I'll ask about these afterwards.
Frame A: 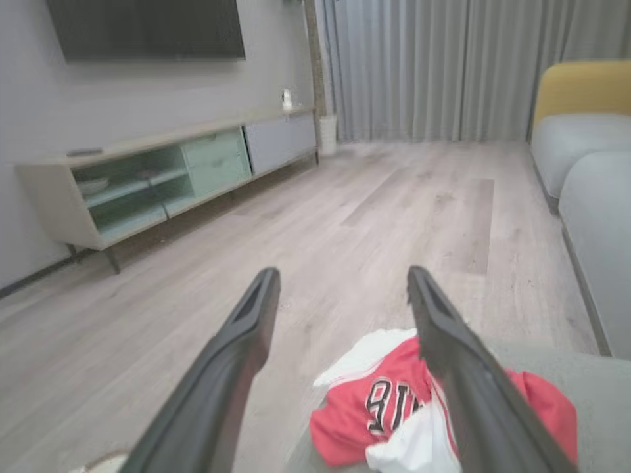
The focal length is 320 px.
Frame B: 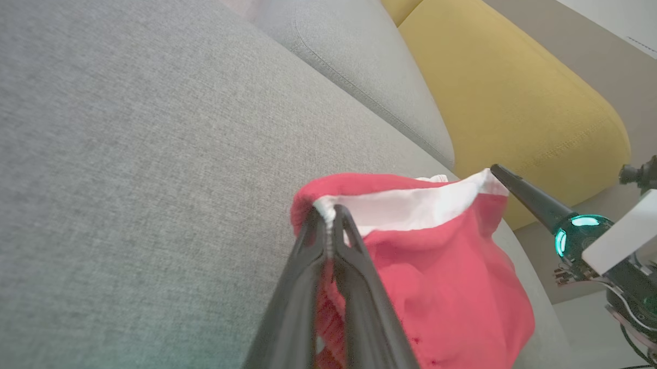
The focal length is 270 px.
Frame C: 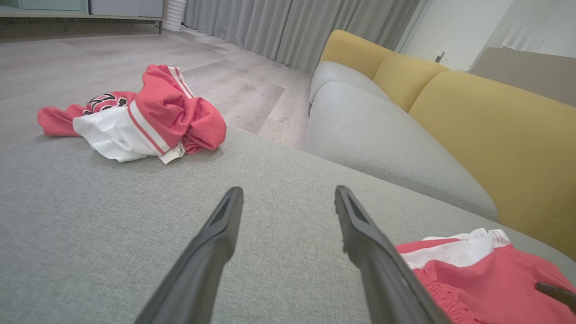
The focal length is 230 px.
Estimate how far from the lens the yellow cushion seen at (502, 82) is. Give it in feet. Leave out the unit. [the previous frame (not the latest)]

2.5

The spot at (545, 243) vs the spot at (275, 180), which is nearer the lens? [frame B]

spot at (275, 180)

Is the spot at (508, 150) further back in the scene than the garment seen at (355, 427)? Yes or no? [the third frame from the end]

Yes

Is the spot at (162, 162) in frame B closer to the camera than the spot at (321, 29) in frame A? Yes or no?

Yes

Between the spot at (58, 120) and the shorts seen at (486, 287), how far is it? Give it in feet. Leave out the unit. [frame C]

1.8

